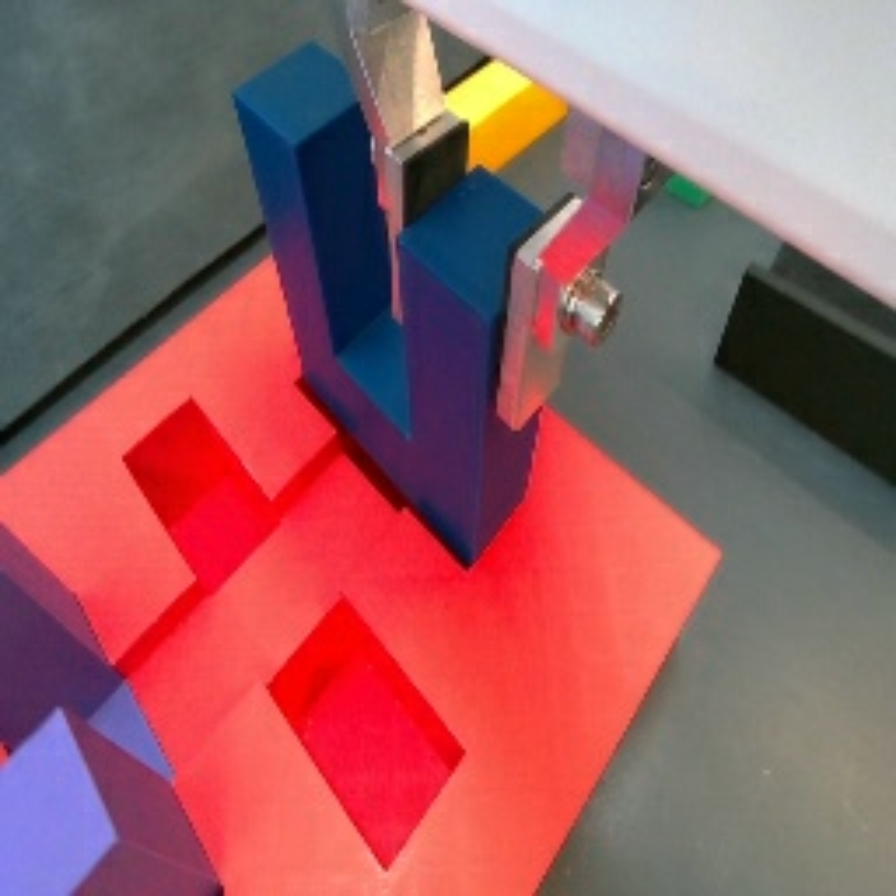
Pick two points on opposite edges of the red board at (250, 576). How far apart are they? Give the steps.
Real span ≈ 23.8 cm
Edges: (33, 455), (599, 770)
Span in the image = √((599 - 33)² + (770 - 455)²) = 648 px
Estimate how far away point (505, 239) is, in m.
0.134
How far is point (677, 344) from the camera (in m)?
0.307
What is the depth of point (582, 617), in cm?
18.2
